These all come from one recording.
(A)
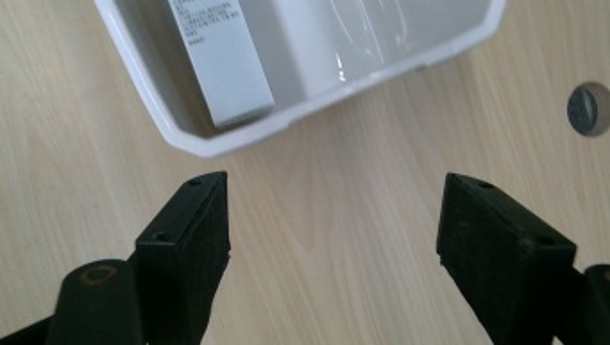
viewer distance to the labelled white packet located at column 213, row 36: 20 centimeters
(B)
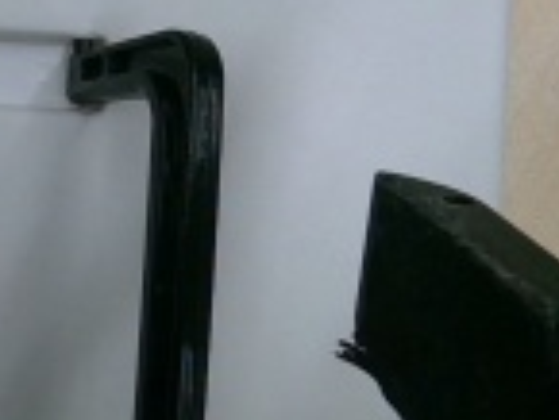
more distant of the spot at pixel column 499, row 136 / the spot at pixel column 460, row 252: the spot at pixel column 499, row 136
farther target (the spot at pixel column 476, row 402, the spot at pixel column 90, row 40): the spot at pixel column 90, row 40
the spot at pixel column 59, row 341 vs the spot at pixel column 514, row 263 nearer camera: the spot at pixel column 514, row 263
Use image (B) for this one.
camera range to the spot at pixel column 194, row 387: 13 centimeters
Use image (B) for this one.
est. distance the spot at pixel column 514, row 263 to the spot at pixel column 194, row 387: 6 centimeters
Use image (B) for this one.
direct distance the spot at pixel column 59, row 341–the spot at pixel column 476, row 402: 10 centimeters
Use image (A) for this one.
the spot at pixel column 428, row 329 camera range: 33 centimeters
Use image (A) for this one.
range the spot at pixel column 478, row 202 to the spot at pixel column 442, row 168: 26 centimeters
